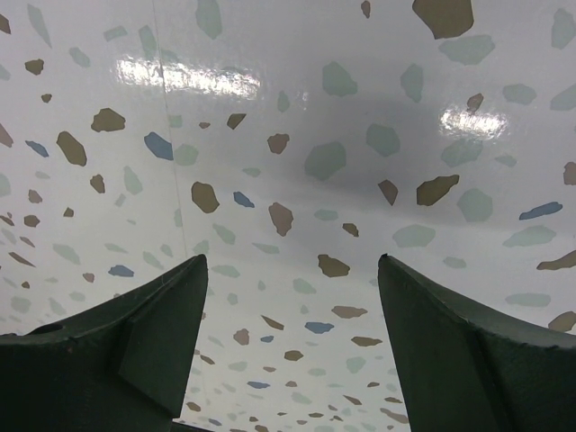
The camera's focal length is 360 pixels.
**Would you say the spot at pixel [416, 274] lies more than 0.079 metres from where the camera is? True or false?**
True.

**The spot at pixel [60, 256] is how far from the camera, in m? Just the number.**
0.234

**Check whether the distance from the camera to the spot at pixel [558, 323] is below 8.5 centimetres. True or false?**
False.

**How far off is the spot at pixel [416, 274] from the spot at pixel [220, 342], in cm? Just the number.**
19.0

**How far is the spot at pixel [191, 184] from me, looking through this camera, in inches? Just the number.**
7.0

